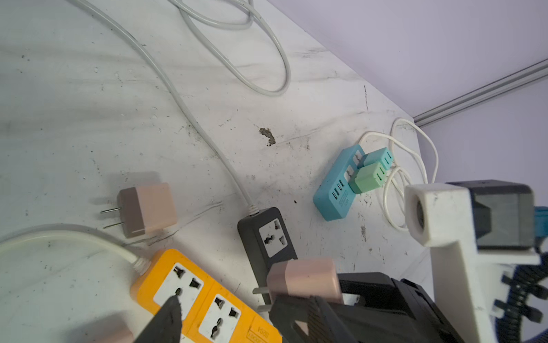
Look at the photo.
Question: What distance separates the black strip @ (266, 239) from the camera in inches?
Answer: 11

Question: Is point (512, 90) more remote from the camera than the orange strip @ (209, 303)? Write 1 for yes and 0 for no.
Answer: 1

Question: depth from camera for point (173, 69)
(Unit: inches)
Answer: 11

Question: From point (512, 90), how far is the black strip @ (266, 239) in inches?
Answer: 32

